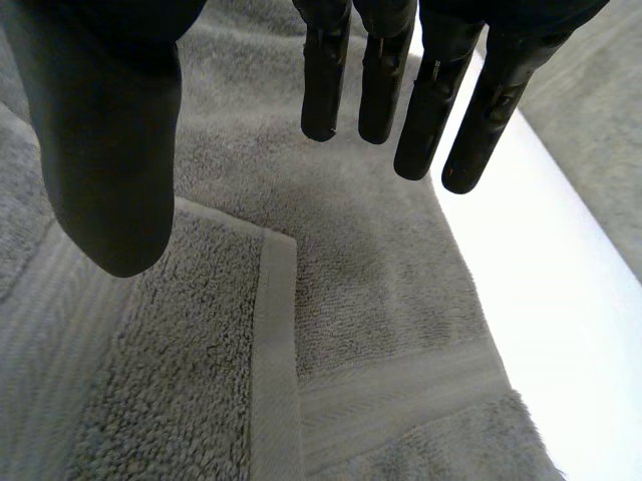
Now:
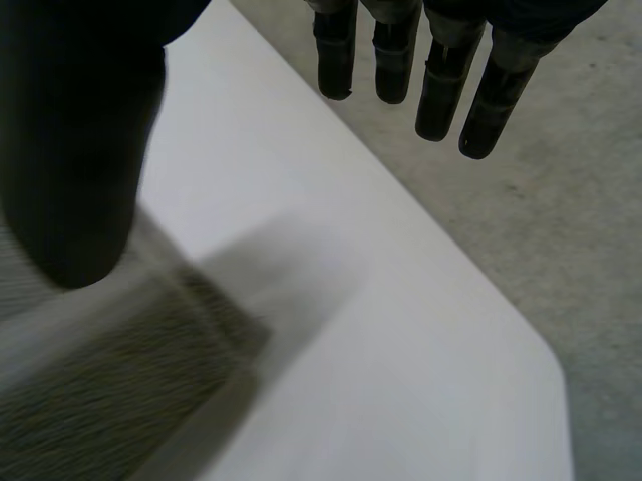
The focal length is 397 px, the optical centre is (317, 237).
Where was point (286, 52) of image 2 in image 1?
[534, 120]
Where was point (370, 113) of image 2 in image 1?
[624, 203]
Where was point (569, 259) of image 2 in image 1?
out of view
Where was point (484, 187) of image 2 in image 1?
out of view
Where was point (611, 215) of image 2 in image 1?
out of view
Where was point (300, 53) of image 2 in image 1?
[551, 124]
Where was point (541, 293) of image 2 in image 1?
out of view
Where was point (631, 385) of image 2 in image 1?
out of view
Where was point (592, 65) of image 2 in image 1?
out of view
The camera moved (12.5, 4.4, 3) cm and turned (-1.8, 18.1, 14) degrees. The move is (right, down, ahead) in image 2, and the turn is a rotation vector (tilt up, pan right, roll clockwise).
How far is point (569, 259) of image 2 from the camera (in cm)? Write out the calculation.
Same point in image 1: out of view, so can't triangulate
Depth ≈ 52.9 cm
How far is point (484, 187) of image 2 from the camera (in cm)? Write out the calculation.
Same point in image 1: out of view, so can't triangulate
Depth ≈ 55.0 cm
